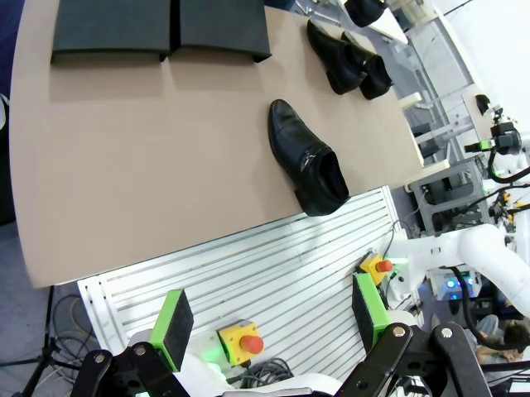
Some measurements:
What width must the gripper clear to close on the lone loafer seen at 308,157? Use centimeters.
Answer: 10.2 cm wide.
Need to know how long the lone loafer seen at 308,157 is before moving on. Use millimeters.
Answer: It comes to about 271 mm.
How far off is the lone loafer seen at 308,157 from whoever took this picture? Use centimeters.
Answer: It's roughly 58.4 cm from the lens.
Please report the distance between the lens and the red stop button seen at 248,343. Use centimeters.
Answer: The depth is 55.3 cm.
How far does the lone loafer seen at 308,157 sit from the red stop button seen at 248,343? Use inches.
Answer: About 15.3 in apart.
